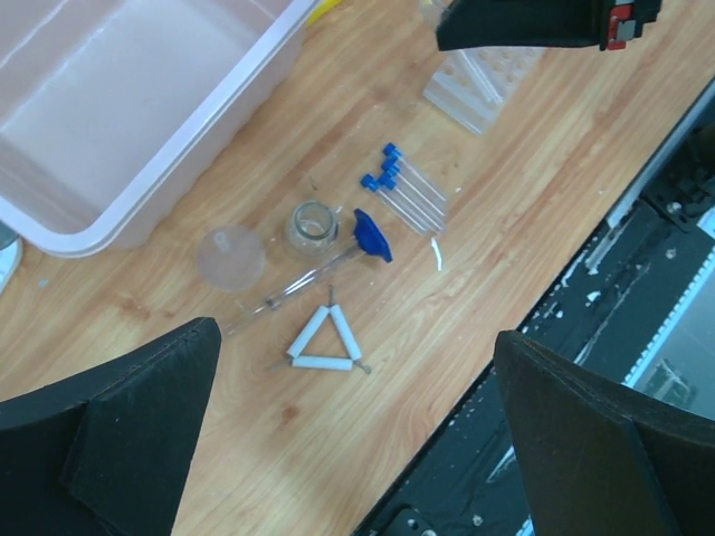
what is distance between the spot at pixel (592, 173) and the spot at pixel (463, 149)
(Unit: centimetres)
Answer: ~15.0 centimetres
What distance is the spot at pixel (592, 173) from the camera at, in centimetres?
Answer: Its depth is about 52.6 centimetres.
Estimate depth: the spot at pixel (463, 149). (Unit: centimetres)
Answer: It's about 50.4 centimetres away.
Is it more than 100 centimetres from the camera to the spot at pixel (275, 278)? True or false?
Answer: False.
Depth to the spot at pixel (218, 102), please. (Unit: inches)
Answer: About 12.6 inches from the camera.
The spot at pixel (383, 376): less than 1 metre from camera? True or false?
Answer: True.
